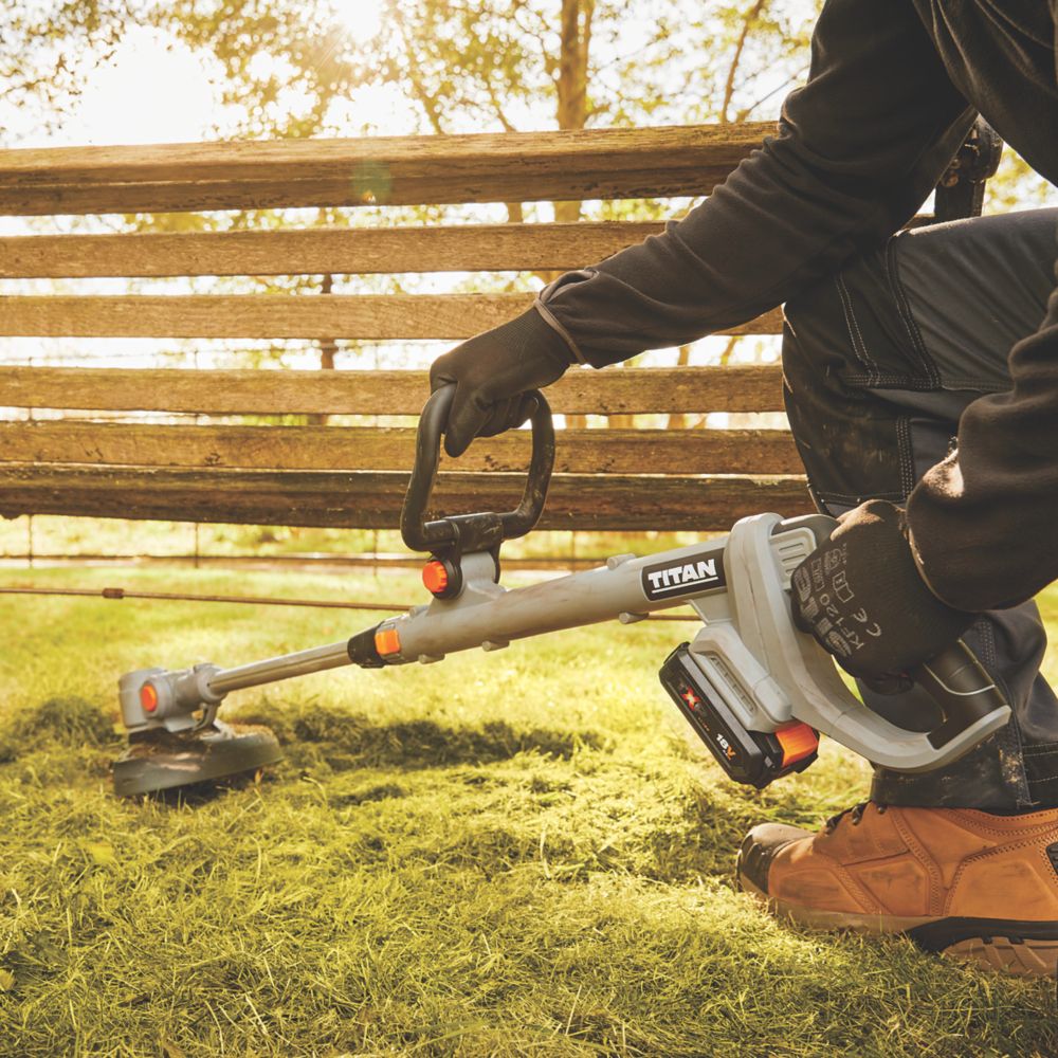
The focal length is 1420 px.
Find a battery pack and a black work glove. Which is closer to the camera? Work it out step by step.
Battery pack: at (732, 732), depth ~ 96.6 cm
Black work glove: at (873, 599), depth ~ 87.6 cm
Compare the depths: 87.6 < 96.6
Closer: black work glove
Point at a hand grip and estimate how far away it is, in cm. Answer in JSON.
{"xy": [472, 523], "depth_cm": 116.0}
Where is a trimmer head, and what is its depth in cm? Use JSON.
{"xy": [193, 756], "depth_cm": 140.2}
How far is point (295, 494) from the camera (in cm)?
181.1
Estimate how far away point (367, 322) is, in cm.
177.3
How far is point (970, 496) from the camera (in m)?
0.820
